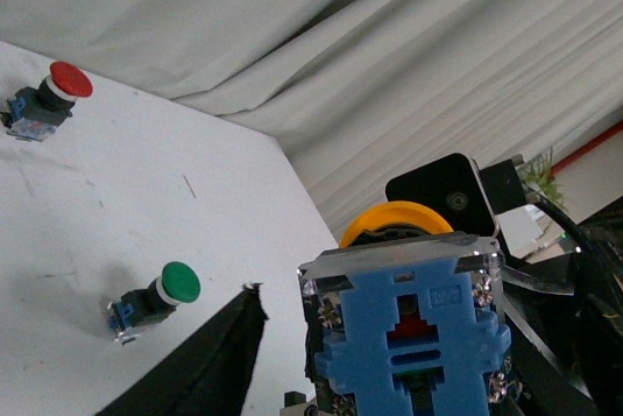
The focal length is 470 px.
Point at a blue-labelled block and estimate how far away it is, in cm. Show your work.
Pixel: (369, 367)
Edges: (318, 372), (511, 341)
Apparent span = √((511 - 318)² + (372 - 341)²) = 195 px
Real span ≈ 3.6 cm
Distance = focal length · real span / apparent span = 470 · 3.6 / 195 = 8.7 cm
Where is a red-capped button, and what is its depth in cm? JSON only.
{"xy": [70, 79], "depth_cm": 40.8}
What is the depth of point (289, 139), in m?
0.974
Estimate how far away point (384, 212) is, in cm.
13.4
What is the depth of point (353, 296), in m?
0.081
